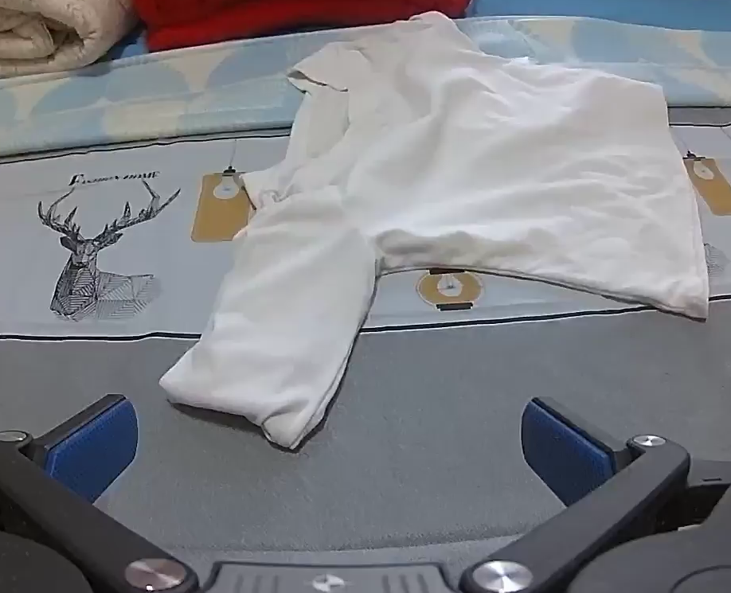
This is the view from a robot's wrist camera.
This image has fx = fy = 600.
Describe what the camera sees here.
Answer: A rumpled white garment lies on a grey and white printed sheet, with one sleeve pointing toward the camera. Two black gripper arms with blue pads reach in from the bottom corners. Red and cream fabric items sit at the back.
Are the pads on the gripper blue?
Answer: Yes, both gripper pads are blue.
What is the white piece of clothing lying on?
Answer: It is lying on a printed grey and white sheet.
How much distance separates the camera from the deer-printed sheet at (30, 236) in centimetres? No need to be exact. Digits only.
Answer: 66
